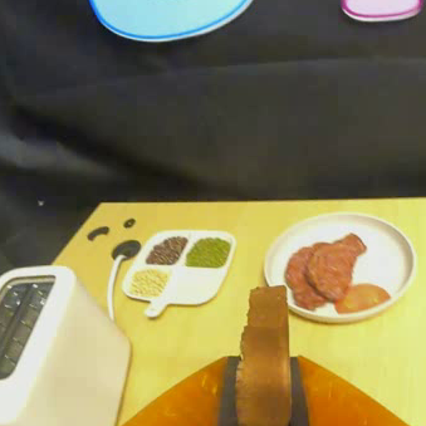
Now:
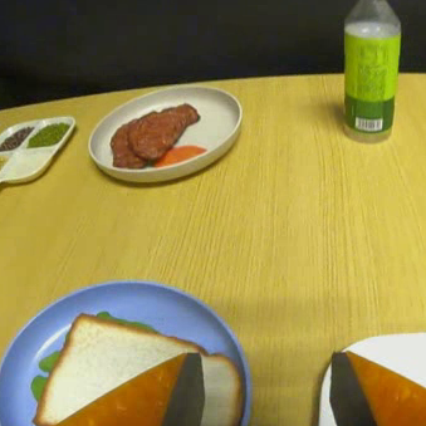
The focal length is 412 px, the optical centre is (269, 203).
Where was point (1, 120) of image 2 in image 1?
[138, 217]
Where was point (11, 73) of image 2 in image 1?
[142, 164]
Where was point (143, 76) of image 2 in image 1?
[289, 184]
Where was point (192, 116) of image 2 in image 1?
[361, 247]
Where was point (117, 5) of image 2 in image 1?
[269, 112]
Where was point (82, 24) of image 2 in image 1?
[228, 127]
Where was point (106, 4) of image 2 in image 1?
[256, 109]
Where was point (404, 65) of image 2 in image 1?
out of view
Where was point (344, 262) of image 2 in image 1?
out of view
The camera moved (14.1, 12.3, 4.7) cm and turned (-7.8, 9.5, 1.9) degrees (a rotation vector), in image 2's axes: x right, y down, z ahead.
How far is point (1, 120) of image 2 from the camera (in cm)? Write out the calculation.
In image 1: (138, 217)
Lens distortion: too large to triangulate
Estimated depth ≈ 69.2 cm
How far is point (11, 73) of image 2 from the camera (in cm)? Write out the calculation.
In image 1: (142, 164)
Lens distortion: too large to triangulate
Estimated depth ≈ 68.4 cm
